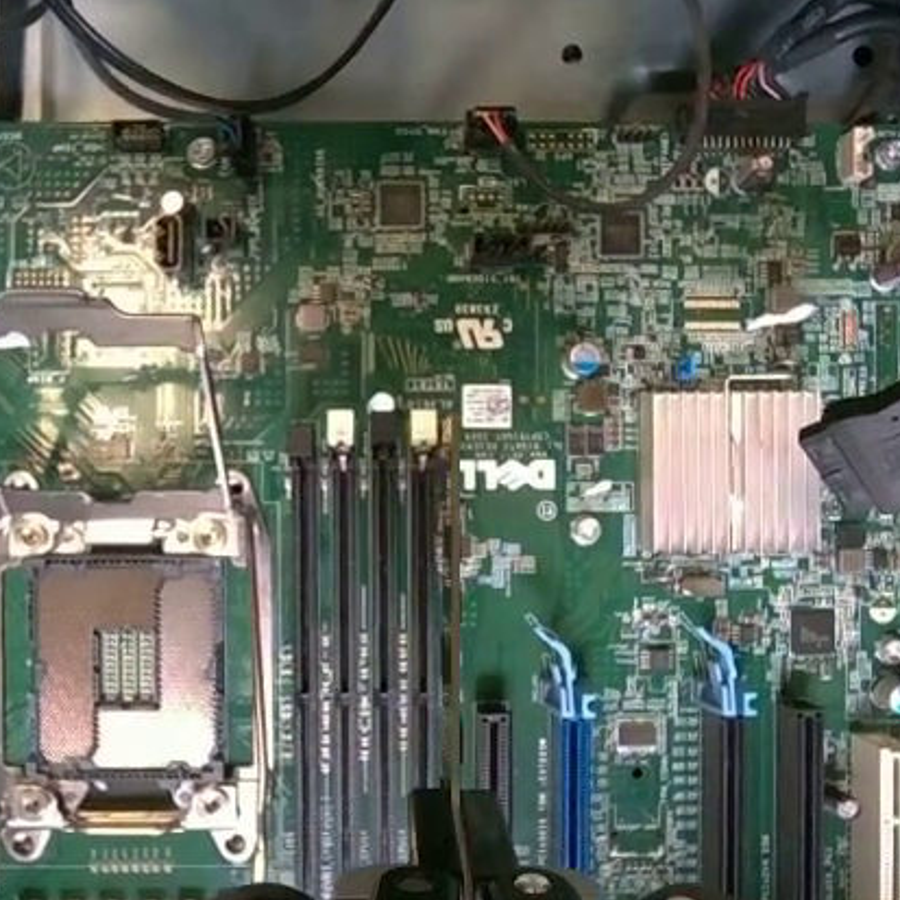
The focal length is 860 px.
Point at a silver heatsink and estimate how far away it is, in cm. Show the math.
Pixel: (731, 484)
Endpoints: (732, 388), (732, 552)
Size in pixels = 552 − 388 = 164 px
Real size ≈ 4.2 cm
Depth = focal length × real size ÷ size in pixels = 860 × 4.2 ÷ 164 = 22.0 cm
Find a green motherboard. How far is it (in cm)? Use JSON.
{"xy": [271, 478], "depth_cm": 22.9}
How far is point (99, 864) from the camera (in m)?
0.229
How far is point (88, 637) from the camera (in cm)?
22.8
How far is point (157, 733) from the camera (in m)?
0.228
